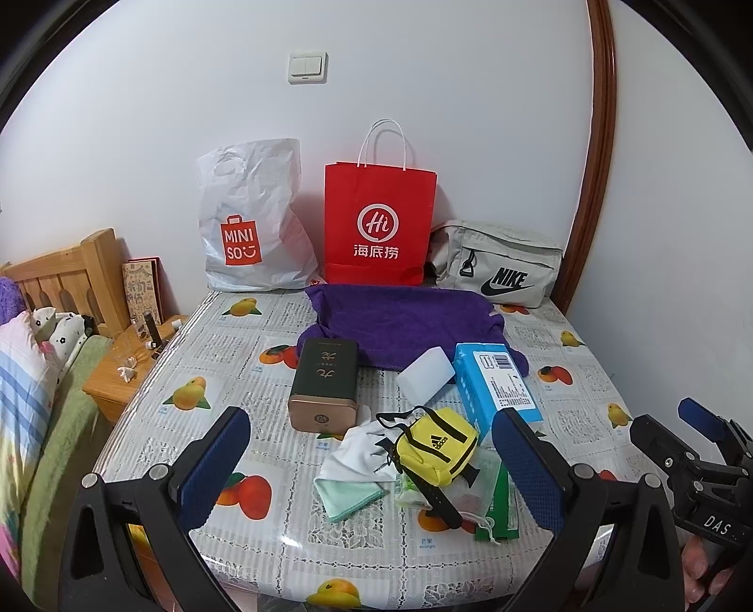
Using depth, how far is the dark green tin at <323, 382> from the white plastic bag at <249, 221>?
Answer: 34.7 centimetres
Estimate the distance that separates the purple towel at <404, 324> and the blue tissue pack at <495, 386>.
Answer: 23.6 centimetres
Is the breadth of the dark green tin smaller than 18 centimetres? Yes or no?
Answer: Yes
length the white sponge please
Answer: 8.5 centimetres
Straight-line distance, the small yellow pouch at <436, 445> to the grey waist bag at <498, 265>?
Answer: 47.2 centimetres
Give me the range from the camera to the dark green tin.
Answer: 34.3 centimetres
